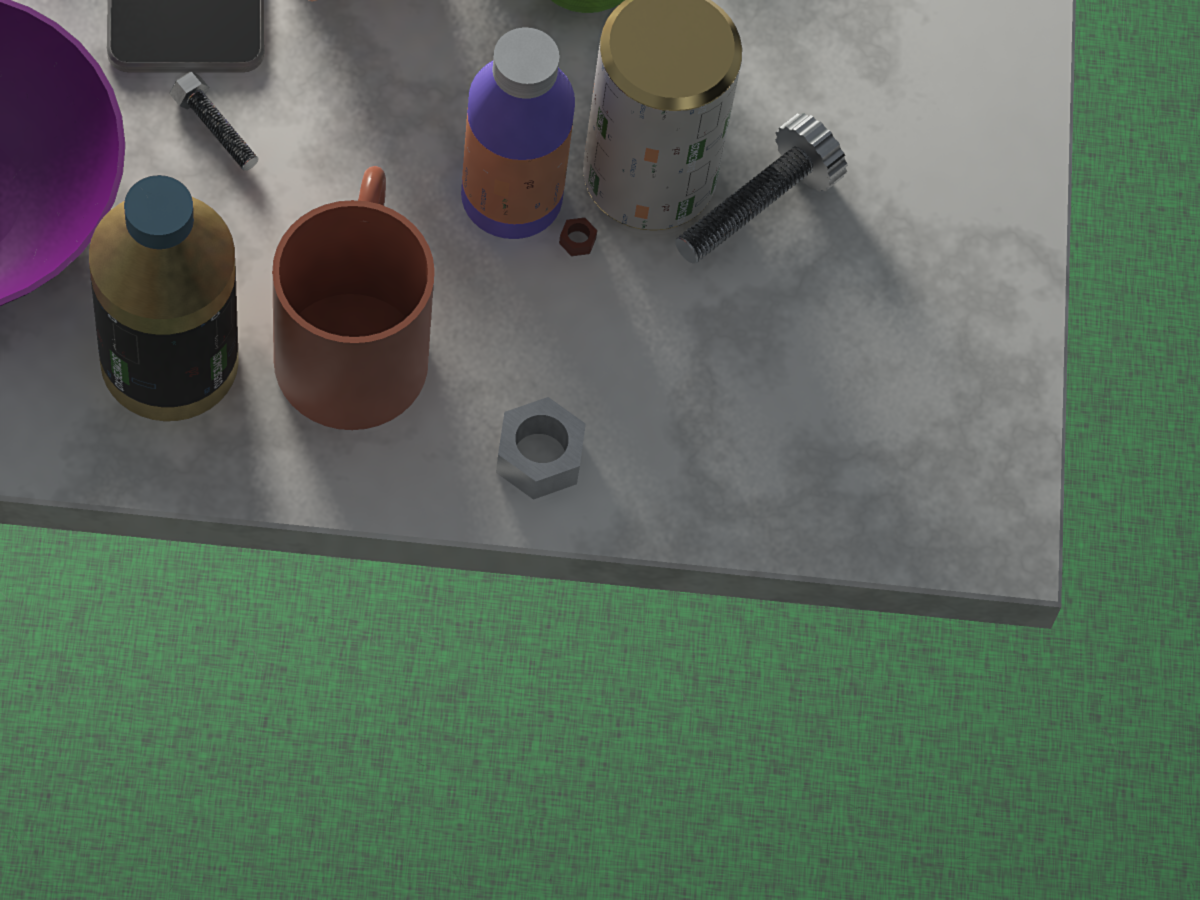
> Let me know the depth of the nut seen at (548, 424). Roughly is fine. Say it as you would aloud.
six feet
> Next: the surface at (193, 400) or the surface at (871, 796), which is closer to the camera?
the surface at (193, 400)
> Compute the depth of the bolt seen at (795, 165) in camera coordinates. Roughly is fine. Say it as you would aloud.
six feet
> Estimate the camera's range to the bottle seen at (165, 301). Roughly is fine. Say it as you would aloud.
five feet
